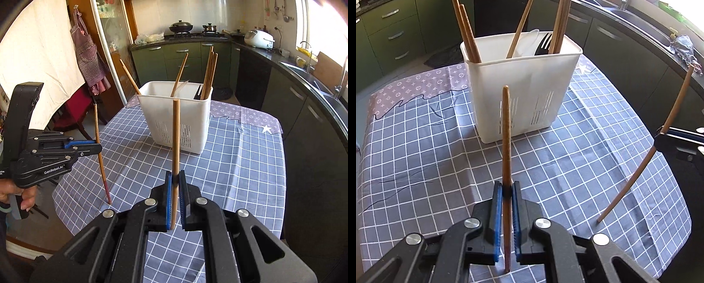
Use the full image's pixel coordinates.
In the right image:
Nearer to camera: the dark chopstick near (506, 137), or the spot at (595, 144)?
dark chopstick near (506, 137)
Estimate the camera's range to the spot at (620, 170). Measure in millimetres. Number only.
304
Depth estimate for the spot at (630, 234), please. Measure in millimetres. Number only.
246
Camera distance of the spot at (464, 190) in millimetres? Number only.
251
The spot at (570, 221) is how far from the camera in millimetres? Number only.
250
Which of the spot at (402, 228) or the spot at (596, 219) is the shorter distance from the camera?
spot at (402, 228)
